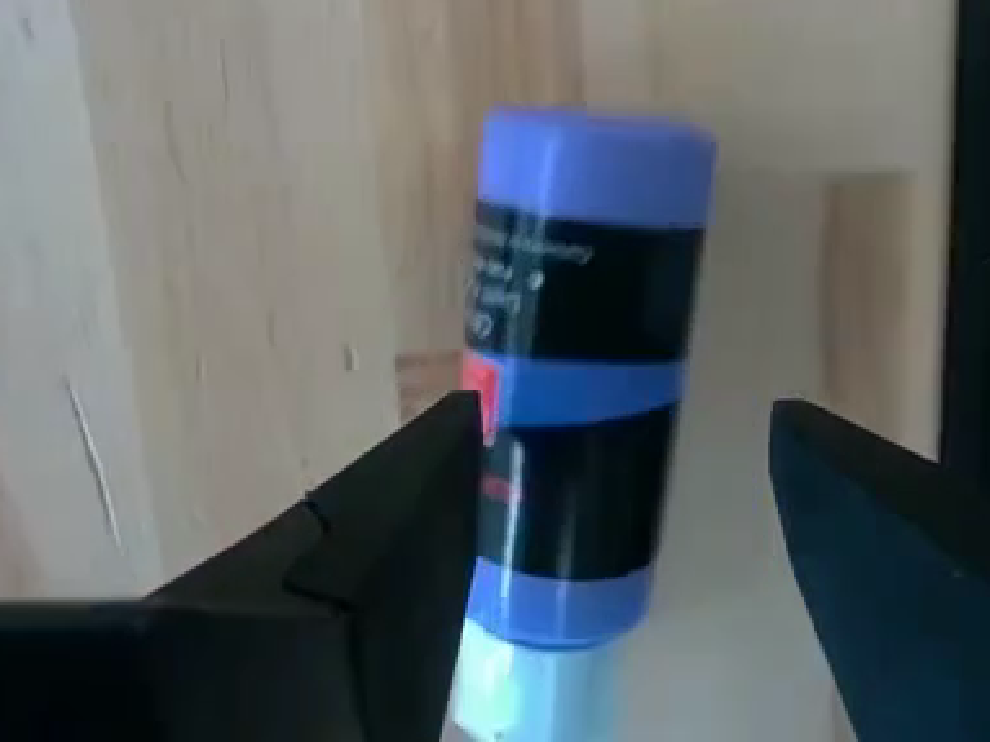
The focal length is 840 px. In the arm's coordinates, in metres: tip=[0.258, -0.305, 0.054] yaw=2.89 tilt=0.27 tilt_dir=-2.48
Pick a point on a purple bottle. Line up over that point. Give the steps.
Purple bottle: at (577, 381)
Going straight down, the gripper lands at: (621, 419)
Offset right in the picture ~ -0.006 m
Offset up in the picture ~ 0.006 m
Picture right, in the arm's axes = (cos(yaw), sin(yaw)) = (cos(2.89), sin(2.89)) = (-0.969, 0.249)
Picture up, in the arm's axes = (-sin(yaw), cos(yaw)) = (-0.249, -0.969)
Move = offset right * picture right + offset up * picture up = -0.006 * (-0.969, 0.249) + 0.006 * (-0.249, -0.969) = (0.004, -0.007) m
Target = tip + move = (0.258, -0.305) + (0.004, -0.007) = (0.262, -0.312) m
Length of the move = sqrt(0.004**2 + (-0.007)**2) = 0.008 m
Already lined up (within 0.02 m)? 0.008 < 0.02, so yes
